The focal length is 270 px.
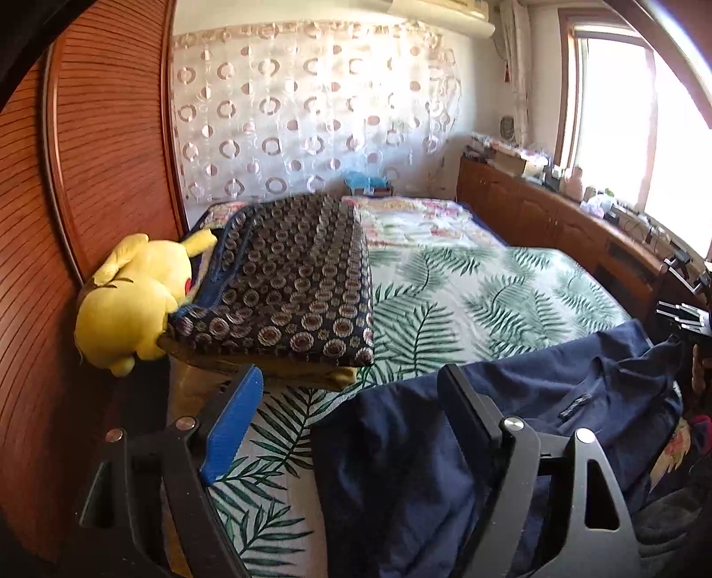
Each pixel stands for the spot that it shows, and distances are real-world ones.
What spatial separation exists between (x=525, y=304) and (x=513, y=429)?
1.063 feet

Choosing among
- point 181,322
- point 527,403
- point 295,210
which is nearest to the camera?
point 181,322

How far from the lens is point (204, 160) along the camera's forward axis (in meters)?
1.547

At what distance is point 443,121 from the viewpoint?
1674mm

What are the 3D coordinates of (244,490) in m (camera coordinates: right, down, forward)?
(-0.074, 0.135, 0.148)

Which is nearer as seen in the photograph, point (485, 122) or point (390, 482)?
point (390, 482)

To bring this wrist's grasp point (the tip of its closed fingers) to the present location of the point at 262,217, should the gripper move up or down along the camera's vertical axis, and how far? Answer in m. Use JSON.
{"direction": "up", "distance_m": 0.139}

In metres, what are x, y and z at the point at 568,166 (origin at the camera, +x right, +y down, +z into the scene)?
(1.518, -0.923, 1.282)

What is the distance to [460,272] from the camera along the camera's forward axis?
0.378 metres

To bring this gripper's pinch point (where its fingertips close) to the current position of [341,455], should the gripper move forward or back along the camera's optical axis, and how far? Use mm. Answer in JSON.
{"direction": "forward", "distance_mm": 40}

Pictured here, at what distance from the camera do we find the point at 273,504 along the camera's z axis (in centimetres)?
14.3

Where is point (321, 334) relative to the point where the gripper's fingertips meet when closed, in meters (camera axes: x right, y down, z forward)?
(-0.019, -0.011, 0.052)

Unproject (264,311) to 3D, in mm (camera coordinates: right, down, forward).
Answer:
(-67, 10, 208)

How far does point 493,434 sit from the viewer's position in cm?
6.7

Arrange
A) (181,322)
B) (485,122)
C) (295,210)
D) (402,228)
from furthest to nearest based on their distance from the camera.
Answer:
(485,122)
(402,228)
(295,210)
(181,322)

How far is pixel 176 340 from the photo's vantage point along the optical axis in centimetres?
17.9

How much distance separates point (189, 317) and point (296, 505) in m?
0.153

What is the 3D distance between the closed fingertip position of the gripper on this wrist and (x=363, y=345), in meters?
0.057

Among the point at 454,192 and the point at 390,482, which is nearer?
the point at 390,482

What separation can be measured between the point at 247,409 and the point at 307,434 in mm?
115

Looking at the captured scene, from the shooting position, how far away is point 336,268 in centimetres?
24.9

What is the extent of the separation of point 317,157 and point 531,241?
1530 millimetres

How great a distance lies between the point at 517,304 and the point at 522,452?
32.5 cm

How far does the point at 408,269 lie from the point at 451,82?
81.09 inches

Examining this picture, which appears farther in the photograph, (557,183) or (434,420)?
(557,183)

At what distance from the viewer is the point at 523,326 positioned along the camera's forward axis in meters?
0.289

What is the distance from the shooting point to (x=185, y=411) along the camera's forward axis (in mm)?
234
